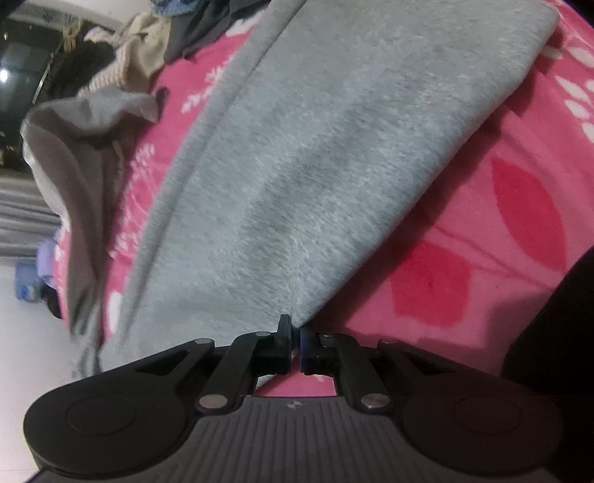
camera range to pixel <164, 165> (mm): 274
nearest pick (pixel <125, 236>, pixel <181, 353>): pixel <181, 353>
pixel <516, 275>-to-pixel <85, 338> depth gap (mm): 284
straight-line distance pixel <125, 236> to pixel <85, 338> (mm): 235
